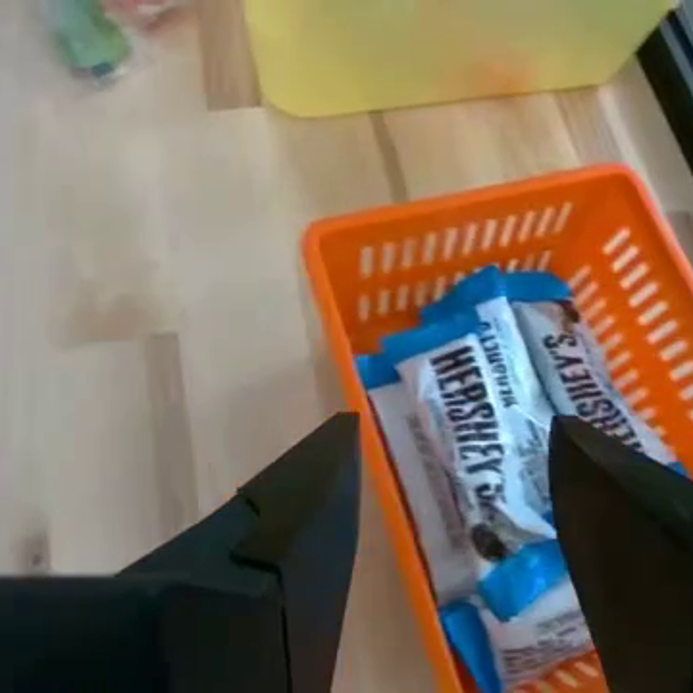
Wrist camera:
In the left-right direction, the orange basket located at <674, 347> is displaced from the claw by 7 cm right.
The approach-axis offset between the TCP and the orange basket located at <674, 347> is 9 cm.
